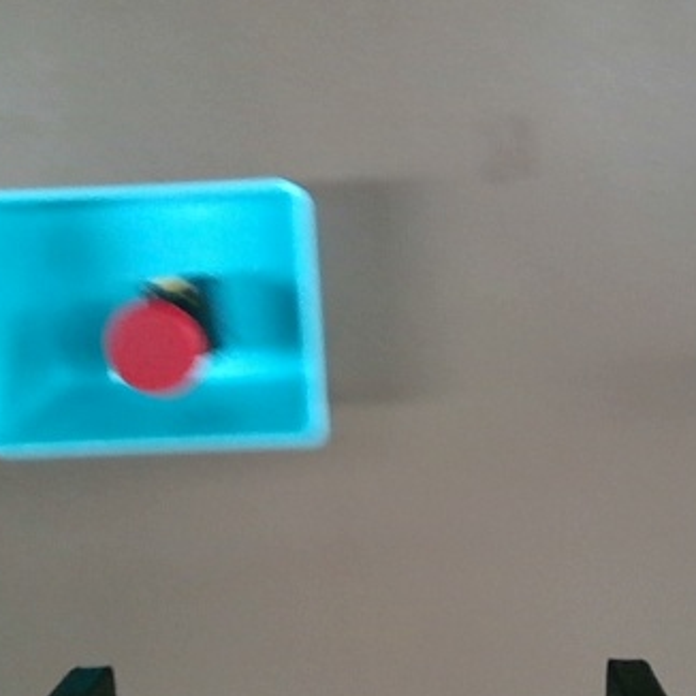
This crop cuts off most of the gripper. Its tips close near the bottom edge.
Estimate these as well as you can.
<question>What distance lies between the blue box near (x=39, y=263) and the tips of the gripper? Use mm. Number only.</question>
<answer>301</answer>
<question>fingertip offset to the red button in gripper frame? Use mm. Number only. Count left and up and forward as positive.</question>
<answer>(97, 59, 173)</answer>
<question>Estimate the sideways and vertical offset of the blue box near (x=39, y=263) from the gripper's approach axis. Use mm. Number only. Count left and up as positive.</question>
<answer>(169, 92)</answer>
